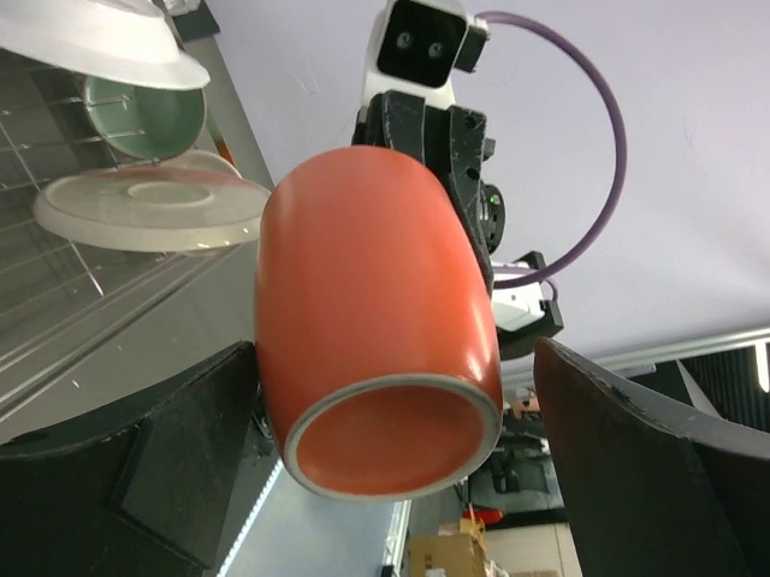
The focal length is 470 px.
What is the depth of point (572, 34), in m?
0.756
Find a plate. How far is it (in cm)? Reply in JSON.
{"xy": [150, 210], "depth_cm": 38.2}
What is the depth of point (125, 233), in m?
0.345
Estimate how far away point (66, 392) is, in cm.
42.0
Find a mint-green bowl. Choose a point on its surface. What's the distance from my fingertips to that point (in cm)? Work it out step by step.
Where the fingertips would meet: at (394, 349), depth ≈ 14.9 cm
Mint-green bowl: at (144, 114), depth ≈ 50.5 cm
Ahead = object depth - fingertip depth = 50.5 - 14.9 = 35.6 cm
Right of the fingertips ≈ -26.8 cm
Down from the fingertips ≈ -20.9 cm
Distance = sqrt(ahead^2 + right^2 + down^2) = sqrt(35.6^2 + (-26.8)^2 + (-20.9)^2) = 49.2 cm
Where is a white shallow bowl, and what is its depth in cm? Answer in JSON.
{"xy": [98, 43], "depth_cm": 35.6}
